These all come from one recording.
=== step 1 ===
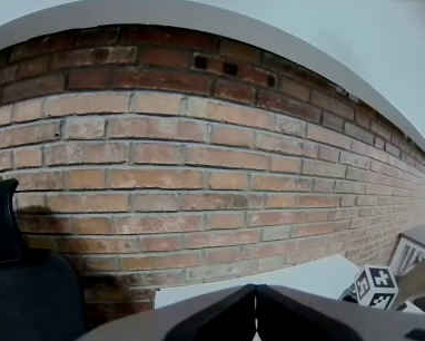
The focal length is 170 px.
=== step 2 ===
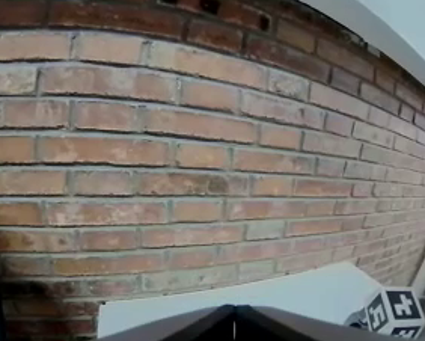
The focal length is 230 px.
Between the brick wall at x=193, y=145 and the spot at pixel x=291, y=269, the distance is 19 inches.
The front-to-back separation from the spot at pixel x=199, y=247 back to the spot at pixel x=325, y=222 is 5 inches.
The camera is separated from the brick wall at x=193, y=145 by 18 inches.
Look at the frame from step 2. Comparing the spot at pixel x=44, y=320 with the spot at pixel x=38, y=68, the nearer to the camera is the spot at pixel x=38, y=68.
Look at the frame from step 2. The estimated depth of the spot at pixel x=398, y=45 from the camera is 17 inches.
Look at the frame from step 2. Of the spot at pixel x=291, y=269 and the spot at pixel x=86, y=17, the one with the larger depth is the spot at pixel x=291, y=269.
